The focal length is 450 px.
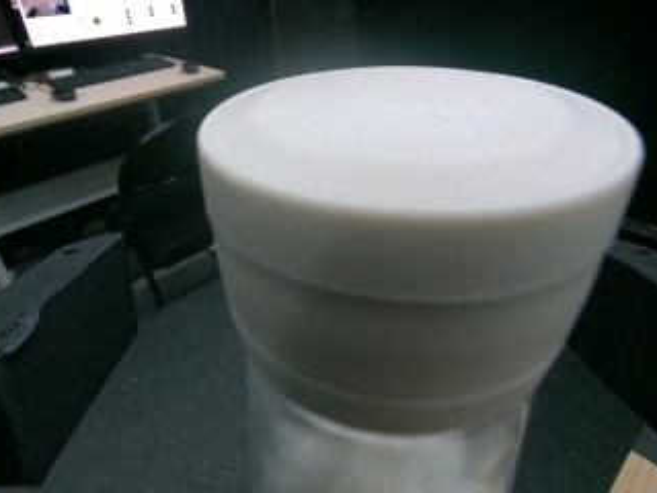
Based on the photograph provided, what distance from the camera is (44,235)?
1.967 meters

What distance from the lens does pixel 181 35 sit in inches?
81.04

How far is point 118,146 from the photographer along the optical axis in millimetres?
2042

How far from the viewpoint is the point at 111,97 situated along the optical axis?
152.2 centimetres

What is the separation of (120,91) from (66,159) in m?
0.558

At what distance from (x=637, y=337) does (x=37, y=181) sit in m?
2.251

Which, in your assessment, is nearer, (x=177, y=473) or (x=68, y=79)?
(x=177, y=473)

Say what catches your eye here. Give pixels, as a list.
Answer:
- jar [419, 206]

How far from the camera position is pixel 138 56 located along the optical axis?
1954 millimetres

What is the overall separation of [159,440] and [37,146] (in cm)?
137.5

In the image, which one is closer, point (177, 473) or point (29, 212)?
point (177, 473)

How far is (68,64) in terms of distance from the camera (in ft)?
6.011

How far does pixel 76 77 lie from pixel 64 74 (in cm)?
6.0

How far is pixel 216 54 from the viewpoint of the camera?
2195 mm

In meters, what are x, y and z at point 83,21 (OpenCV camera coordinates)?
(-1.000, -0.917, 1.763)

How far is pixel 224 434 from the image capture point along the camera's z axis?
1222mm

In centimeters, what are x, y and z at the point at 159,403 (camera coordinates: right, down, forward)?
(-50.9, 47.1, 131.2)

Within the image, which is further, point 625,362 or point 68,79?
point 68,79
